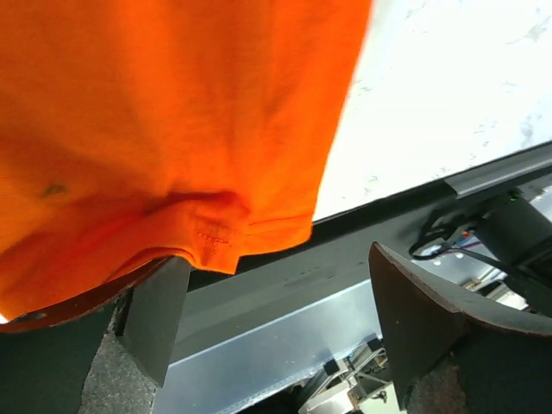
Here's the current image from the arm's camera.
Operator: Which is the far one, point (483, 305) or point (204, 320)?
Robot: As for point (483, 305) and point (204, 320), the farther away is point (204, 320).
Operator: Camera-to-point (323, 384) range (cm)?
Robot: Judging by eye, point (323, 384) is 76.9 cm from the camera.
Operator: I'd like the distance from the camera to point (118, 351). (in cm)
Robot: Looking through the camera, point (118, 351) is about 8.5 cm away.
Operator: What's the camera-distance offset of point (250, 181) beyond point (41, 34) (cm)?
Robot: From the viewpoint, point (250, 181) is farther than point (41, 34) by approximately 7.2 cm.
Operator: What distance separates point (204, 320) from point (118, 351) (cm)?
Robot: The distance of point (204, 320) from point (118, 351) is about 19.5 cm.
